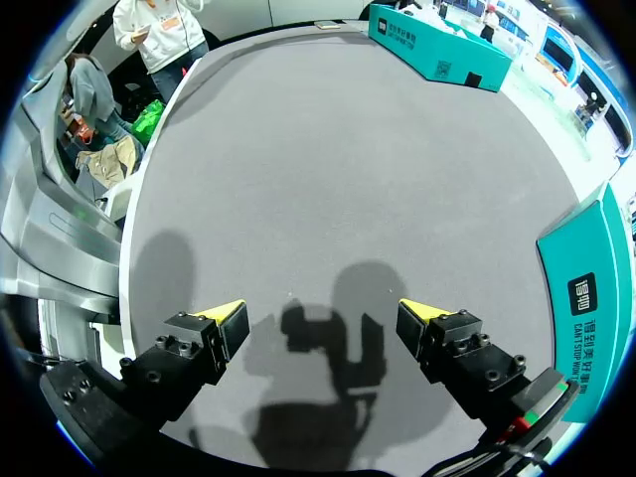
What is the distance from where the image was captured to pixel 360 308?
191 mm

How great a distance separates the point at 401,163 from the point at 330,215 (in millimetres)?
121

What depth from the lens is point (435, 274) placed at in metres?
0.197

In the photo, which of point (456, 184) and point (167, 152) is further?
point (167, 152)

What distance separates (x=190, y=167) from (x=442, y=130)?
0.413m

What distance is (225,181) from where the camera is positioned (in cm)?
25.9

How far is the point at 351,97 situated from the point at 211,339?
0.381 metres

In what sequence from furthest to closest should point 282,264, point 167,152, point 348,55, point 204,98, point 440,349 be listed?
point 348,55
point 204,98
point 167,152
point 282,264
point 440,349

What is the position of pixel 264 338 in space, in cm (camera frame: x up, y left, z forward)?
(-10.9, 5.7, 18.3)

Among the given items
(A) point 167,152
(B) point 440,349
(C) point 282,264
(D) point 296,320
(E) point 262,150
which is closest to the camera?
(B) point 440,349

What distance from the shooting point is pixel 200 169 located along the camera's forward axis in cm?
27.3

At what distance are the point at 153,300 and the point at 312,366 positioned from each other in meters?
0.219

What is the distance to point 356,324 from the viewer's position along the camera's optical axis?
185 millimetres

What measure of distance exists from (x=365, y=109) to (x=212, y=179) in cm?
26.0

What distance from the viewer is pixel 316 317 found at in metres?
0.190

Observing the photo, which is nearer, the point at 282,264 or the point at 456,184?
the point at 282,264

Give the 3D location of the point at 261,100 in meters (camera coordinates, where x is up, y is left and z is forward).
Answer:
(0.237, 0.113, 0.328)

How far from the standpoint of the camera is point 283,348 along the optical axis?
0.179 metres

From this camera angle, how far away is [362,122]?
28.7cm

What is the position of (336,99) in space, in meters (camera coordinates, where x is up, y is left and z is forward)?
(0.221, -0.024, 0.314)

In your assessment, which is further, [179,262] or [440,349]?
[179,262]

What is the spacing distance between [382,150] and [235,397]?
1.155ft

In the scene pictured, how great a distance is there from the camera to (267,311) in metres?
0.194
